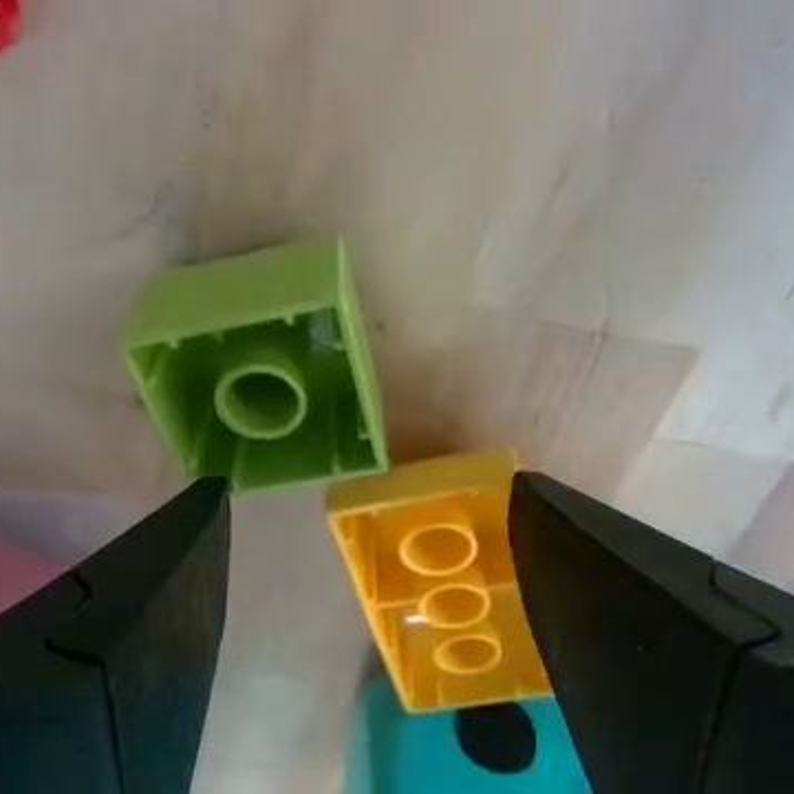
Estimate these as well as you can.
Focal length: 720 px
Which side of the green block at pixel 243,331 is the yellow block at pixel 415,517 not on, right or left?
Left
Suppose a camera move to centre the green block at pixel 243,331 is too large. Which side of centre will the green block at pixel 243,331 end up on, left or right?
Right
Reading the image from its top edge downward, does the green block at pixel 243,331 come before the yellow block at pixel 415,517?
Yes
